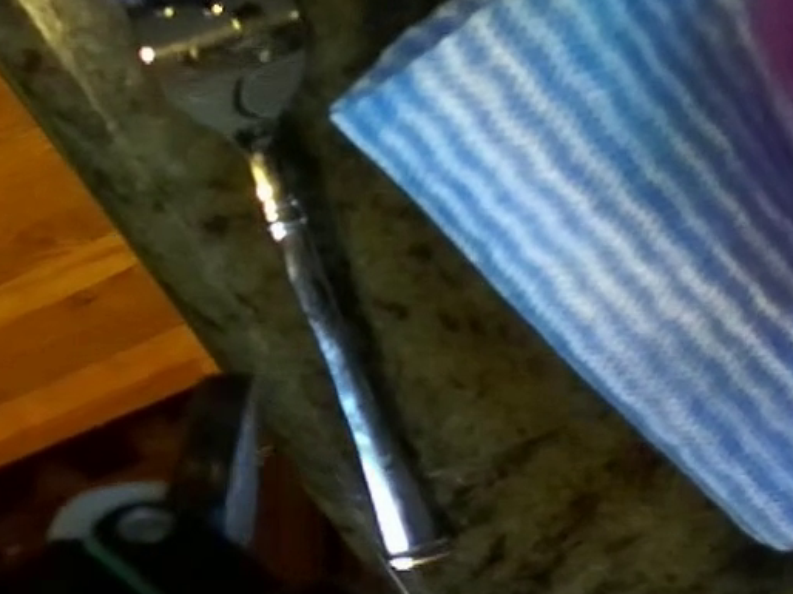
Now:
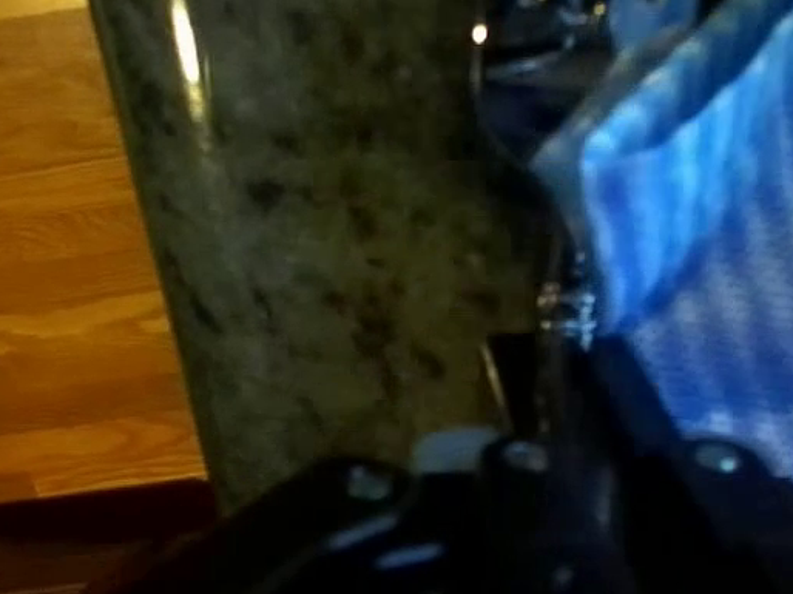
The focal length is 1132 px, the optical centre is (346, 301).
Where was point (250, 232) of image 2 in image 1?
[217, 255]
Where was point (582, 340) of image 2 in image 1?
moved
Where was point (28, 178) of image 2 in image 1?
hidden
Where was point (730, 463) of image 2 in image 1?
on the gripper
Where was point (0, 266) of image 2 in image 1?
hidden
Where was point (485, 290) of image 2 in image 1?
[417, 242]
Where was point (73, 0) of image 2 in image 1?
out of view
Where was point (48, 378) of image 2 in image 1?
hidden
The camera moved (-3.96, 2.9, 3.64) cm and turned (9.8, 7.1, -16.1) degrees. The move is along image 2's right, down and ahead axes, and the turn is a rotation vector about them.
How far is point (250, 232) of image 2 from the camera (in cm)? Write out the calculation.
Same point in image 1: (217, 255)
Lens distortion: small
Without the rotation = (217, 255) rotated by (-9.8, -7.1, 16.1) degrees = (64, 393)
Shift in x = 64 - 250 = -186 px
Pixels from centre = 64 - 346 = -282 px
Depth = (focal length · move right - pixels from centre · move ahead) / shift = (1132 · (-3.96) - (-282) · 3.64) / (-186) = (-4482.72 - (-1026.48)) / (-186) = -3456.24 / (-186) = 18.6 cm
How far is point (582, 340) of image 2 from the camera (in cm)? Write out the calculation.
Same point in image 1: it moved, so can't triangulate
Depth by eye ≈ 16.4 cm
